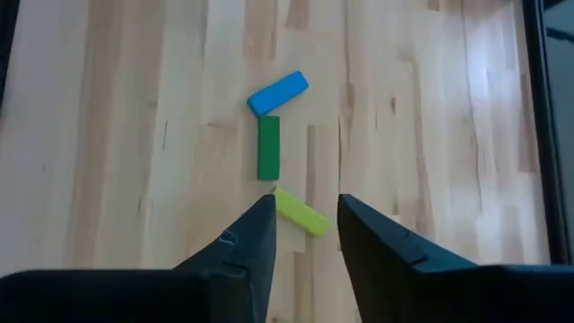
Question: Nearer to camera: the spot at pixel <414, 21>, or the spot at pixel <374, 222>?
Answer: spot at pixel <374, 222>

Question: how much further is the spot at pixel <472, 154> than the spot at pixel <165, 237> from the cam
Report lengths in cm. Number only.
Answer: 12.9

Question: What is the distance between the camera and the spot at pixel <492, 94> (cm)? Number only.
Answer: 46.5

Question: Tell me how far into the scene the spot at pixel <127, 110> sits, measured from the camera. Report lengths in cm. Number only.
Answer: 31.5

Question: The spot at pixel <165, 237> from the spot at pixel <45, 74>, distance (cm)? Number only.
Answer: 21.0

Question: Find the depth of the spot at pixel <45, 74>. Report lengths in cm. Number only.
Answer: 29.8

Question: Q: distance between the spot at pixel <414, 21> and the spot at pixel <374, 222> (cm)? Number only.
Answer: 46.3

